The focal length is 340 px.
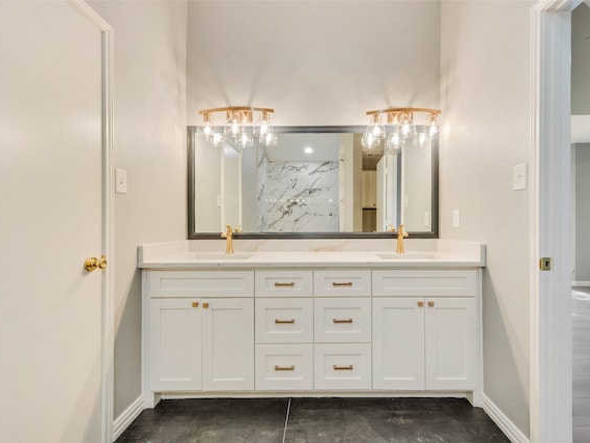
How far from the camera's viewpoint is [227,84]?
2.51 meters

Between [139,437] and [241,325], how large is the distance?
2.30 ft

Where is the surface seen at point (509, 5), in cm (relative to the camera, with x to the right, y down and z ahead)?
(104, -105, 161)

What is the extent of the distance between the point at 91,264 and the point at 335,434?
55.1 inches

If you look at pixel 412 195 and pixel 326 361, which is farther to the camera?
pixel 412 195

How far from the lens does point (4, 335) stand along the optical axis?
1.15 meters

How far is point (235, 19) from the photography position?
2.49 metres

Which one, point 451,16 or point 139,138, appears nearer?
point 139,138

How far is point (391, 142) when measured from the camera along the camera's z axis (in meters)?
2.50

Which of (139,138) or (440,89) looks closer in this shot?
(139,138)

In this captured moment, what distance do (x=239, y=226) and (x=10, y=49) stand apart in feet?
5.23

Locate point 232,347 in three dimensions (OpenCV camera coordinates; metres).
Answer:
(-0.35, 0.70, 1.93)

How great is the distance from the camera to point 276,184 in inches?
99.0

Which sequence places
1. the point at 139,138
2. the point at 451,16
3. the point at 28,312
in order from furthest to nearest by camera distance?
1. the point at 451,16
2. the point at 139,138
3. the point at 28,312

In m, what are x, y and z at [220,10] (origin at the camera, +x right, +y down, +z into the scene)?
(-0.54, -1.52, 2.49)

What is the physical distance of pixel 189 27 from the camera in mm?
2507

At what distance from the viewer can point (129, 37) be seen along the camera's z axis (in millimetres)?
1796

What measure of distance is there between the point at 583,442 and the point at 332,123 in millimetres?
2271

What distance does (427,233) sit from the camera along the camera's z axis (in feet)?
8.07

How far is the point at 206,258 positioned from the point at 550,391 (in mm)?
2006

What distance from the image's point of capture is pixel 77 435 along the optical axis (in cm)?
148

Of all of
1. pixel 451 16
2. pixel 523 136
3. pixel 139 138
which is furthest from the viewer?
pixel 451 16

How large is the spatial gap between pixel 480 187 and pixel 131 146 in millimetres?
1922
